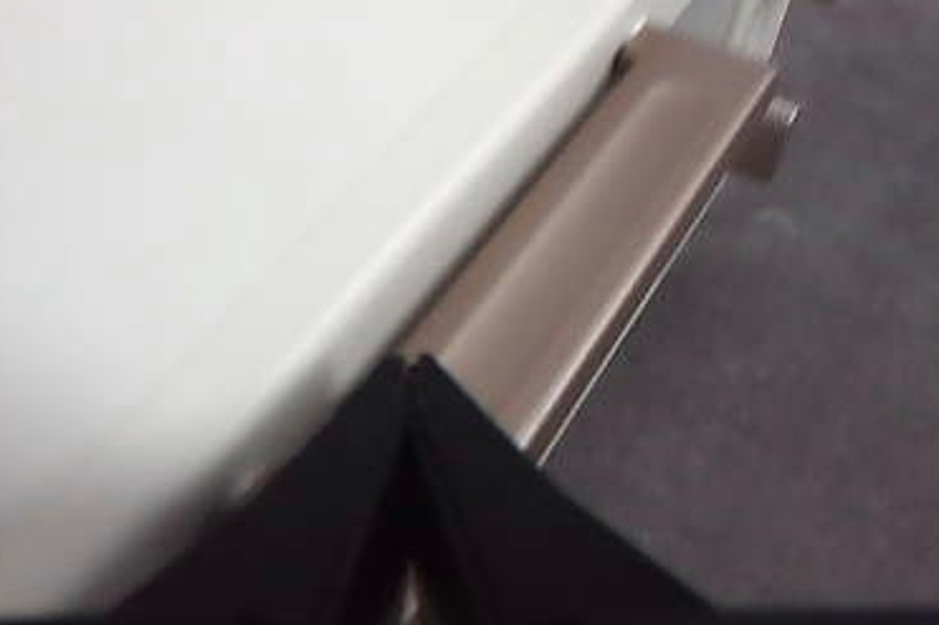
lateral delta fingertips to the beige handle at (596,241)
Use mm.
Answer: right 29
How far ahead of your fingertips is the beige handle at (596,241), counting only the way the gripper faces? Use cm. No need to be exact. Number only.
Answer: 6
